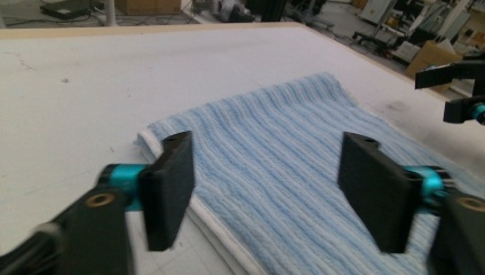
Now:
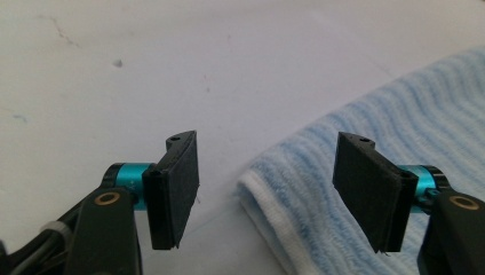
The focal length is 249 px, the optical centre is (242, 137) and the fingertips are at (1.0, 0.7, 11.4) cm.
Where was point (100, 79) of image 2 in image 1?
[50, 89]
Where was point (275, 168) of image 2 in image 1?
[160, 126]
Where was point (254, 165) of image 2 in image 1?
[149, 125]
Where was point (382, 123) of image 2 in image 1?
[241, 109]
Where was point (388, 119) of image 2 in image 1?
[246, 107]
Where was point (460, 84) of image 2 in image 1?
[304, 92]
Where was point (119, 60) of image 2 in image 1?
[66, 78]
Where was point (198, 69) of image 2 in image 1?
[124, 84]
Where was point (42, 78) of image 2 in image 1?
[6, 87]
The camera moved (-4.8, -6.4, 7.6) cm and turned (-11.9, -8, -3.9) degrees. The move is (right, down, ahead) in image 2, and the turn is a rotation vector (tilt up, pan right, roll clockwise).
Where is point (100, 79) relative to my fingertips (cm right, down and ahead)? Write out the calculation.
Same point in image 1: (50, 89)
Lens distortion: small
Without the rotation = (50, 89) rotated by (11.9, 8, 3.9) degrees = (95, 28)
Disparity in y = 28 − 79 = -51 px
Pixels from centre = 28 − 137 = -109 px
Depth = (focal length × move down − pixels from centre × move ahead) ÷ disparity = (249 × (-6.4) − (-109) × 7.6) ÷ (-51) = (-1593.6 − (-828.4)) ÷ (-51) = -765.2 ÷ (-51) = 15.0 cm
Right of the camera = (x − centre x) × depth ÷ focal length = (100 − 242) × 15.0 ÷ 249 = -8.6 cm
Down from the camera = (y − centre y) × depth ÷ focal length = (79 − 137) × 15.0 ÷ 249 = -3.5 cm
From the fingertips = (right, down, depth) − fingertips = (-8.6, -3.5, 15.0) − (1.0, 0.7, 11.4) = (-9.6, -4.2, 3.6) cm
Between the fingers? no
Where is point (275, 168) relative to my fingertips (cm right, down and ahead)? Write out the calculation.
Same point in image 1: (160, 126)
Lens distortion: small
Without the rotation = (160, 126) rotated by (11.9, 8, 3.9) degrees = (198, 70)
Disparity in y = 70 − 168 = -98 px
Pixels from centre = 70 − 137 = -67 px
Depth = (focal length × move down − pixels from centre × move ahead) ÷ disparity = (249 × (-6.4) − (-67) × 7.6) ÷ (-98) = (-1593.6 − (-509.2)) ÷ (-98) = -1084.4 ÷ (-98) = 11.1 cm
Right of the camera = (x − centre x) × depth ÷ focal length = (275 − 242) × 11.1 ÷ 249 = 1.5 cm
Down from the camera = (y − centre y) × depth ÷ focal length = (168 − 137) × 11.1 ÷ 249 = 1.4 cm
From the fingertips = (right, down, depth) − fingertips = (1.5, 1.4, 11.1) − (1.0, 0.7, 11.4) = (0.5, 0.7, -0.3) cm
Between the fingers? yes
